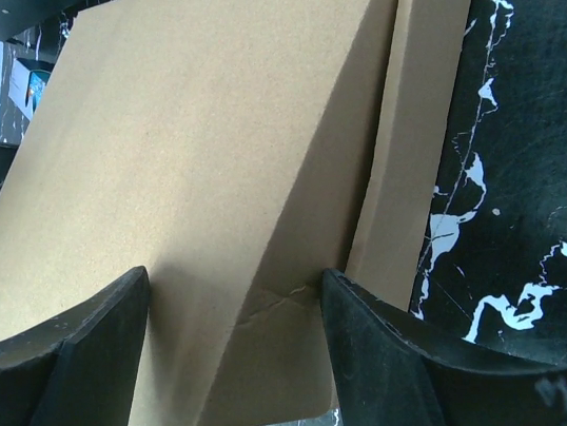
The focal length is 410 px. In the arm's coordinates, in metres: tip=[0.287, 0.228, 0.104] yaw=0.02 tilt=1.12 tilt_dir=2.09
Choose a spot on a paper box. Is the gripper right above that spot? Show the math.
Paper box: at (212, 98)
Going straight down, the gripper lands at: (234, 275)
Gap right in the picture: about -0.015 m
Gap up in the picture: about 0.069 m
Picture right, in the arm's axes = (cos(yaw), sin(yaw)) = (cos(0.02), sin(0.02)) = (1.000, 0.020)
Picture up, in the arm's axes = (-sin(yaw), cos(yaw)) = (-0.020, 1.000)
Move = gap right * picture right + gap up * picture up = -0.015 * (1.000, 0.020) + 0.069 * (-0.020, 1.000) = (-0.016, 0.069) m
New position = tip + move = (0.287, 0.228) + (-0.016, 0.069) = (0.271, 0.297) m
Length of the move = sqrt((-0.016)^2 + 0.069^2) = 0.071 m
Lined up (within 0.02 m)? 0.071 >= 0.02, so no
